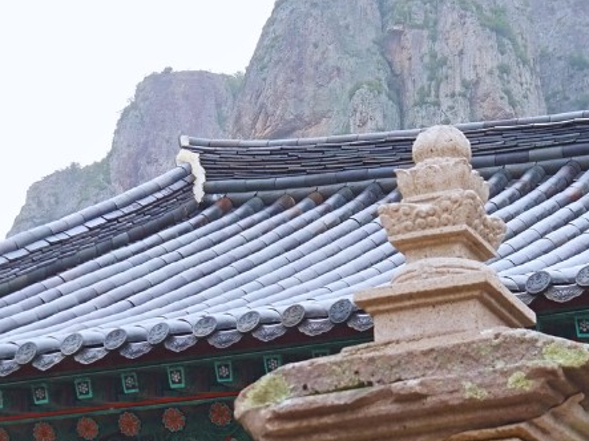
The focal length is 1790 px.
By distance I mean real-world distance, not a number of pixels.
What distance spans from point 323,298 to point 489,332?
291cm

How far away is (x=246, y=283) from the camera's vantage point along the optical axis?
849 centimetres

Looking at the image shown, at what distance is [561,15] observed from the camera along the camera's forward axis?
76.1m

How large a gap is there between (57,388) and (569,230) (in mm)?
2735

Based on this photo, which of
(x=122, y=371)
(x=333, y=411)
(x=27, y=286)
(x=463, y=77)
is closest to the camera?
(x=333, y=411)

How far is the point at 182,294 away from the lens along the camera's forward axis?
8.48 m

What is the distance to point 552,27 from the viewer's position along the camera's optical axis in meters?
75.8

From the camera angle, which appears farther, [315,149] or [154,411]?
[315,149]

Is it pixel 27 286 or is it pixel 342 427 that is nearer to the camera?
pixel 342 427

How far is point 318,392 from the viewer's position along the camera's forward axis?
12.6 ft

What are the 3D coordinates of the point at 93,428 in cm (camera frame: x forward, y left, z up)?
(722, 81, -84)

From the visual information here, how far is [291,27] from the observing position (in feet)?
226

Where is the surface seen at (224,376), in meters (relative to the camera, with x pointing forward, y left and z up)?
(6.72, 0.26, -0.59)

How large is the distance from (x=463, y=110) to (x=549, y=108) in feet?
24.7

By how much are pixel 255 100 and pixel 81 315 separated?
200 feet

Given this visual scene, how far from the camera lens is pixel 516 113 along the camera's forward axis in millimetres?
64477

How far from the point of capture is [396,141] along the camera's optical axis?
1042cm

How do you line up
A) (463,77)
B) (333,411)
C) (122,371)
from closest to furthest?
(333,411) → (122,371) → (463,77)

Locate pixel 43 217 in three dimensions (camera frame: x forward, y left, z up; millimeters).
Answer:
(70349, 9789, 120)

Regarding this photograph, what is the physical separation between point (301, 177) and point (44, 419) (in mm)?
3671

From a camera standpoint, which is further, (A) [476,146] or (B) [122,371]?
(A) [476,146]

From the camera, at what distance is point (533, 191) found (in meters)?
9.70

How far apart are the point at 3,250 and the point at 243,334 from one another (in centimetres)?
345
